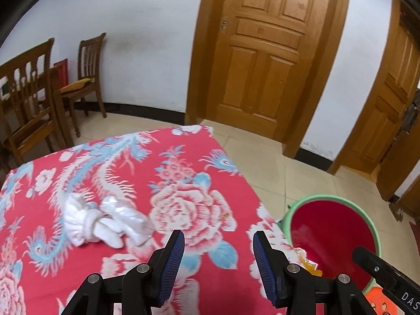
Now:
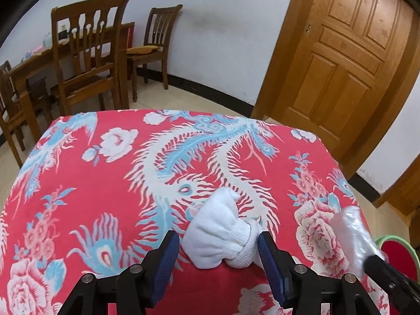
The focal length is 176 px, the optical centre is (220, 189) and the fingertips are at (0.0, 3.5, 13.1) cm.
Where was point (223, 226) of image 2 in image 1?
[71, 217]
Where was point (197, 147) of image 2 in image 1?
[88, 169]
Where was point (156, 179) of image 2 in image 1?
[62, 198]
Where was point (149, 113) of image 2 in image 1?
[63, 152]
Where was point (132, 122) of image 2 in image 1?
[53, 163]
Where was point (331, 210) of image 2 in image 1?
[196, 188]
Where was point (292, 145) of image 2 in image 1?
[169, 142]
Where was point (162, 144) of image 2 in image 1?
[68, 174]
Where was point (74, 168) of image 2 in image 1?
[22, 204]
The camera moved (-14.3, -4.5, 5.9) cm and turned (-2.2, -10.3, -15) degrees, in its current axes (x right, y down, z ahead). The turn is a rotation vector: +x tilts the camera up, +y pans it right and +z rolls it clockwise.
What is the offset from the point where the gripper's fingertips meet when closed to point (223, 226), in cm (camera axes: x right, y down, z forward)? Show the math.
In image 1: (71, 217)
Lens distortion: too large to triangulate
Depth by eye ≈ 12.5 cm
Right of the camera = (x − centre x) × depth / focal length = (223 − 220) × 12.5 / 176 = 0.2 cm
Down from the camera = (y − centre y) × depth / focal length = (226 − 189) × 12.5 / 176 = 2.6 cm
Offset = (right, down, depth) − fingertips = (0.2, 2.6, 12.5) − (0.0, 3.5, 13.1) = (0.2, -0.9, -0.6) cm
Between the fingers? yes
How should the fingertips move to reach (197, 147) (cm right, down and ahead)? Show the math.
In image 1: (88, 169)
Lens distortion: too large to triangulate
Depth by eye ≈ 23.1 cm
Right of the camera ≈ -3.1 cm
Down from the camera ≈ -5.7 cm
Offset = (right, down, depth) − fingertips = (-3.1, -5.7, 23.1) − (0.0, 3.5, 13.1) = (-3.1, -9.2, 10.0) cm
Between the fingers? no
